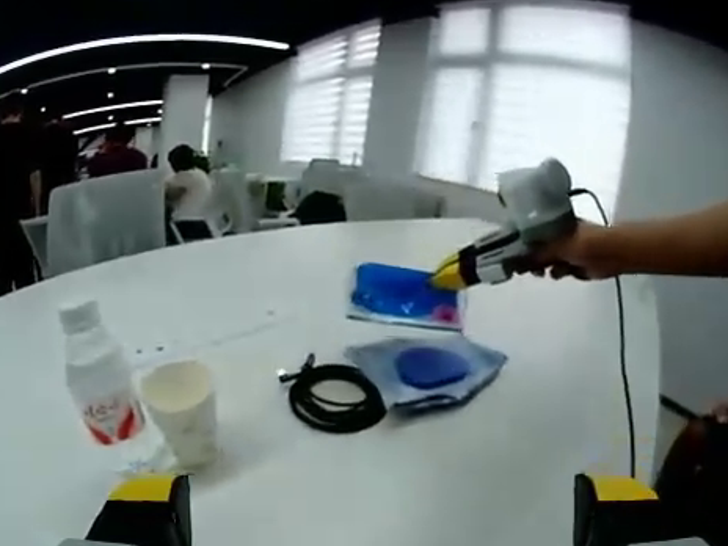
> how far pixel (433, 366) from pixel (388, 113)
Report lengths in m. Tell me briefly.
I'd say 2.89 m.
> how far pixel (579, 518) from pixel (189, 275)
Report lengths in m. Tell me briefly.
I'd say 0.76 m.
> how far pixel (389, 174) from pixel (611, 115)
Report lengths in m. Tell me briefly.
I'd say 1.93 m.
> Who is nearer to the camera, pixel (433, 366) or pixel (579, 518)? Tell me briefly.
Pixel (579, 518) is closest.
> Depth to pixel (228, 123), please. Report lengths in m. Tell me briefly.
It's roughly 5.19 m from the lens.
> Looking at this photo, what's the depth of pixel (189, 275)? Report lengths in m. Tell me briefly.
I'd say 0.67 m.
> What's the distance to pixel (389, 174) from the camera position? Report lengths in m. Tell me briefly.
I'd estimate 2.93 m.
